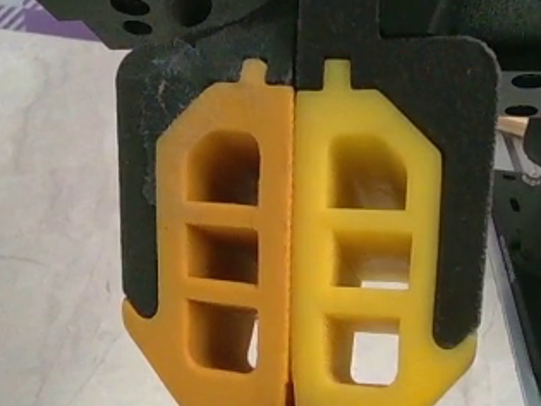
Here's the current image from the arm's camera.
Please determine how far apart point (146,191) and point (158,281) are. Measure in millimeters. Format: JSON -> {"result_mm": 13}
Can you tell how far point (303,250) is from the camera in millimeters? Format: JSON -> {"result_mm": 89}
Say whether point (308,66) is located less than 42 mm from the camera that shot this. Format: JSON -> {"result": false}
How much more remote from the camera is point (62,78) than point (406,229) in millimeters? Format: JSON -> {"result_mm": 500}
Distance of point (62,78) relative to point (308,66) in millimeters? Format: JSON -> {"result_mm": 539}
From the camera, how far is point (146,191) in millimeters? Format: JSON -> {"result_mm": 94}
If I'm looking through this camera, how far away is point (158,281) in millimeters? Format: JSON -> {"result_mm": 94}
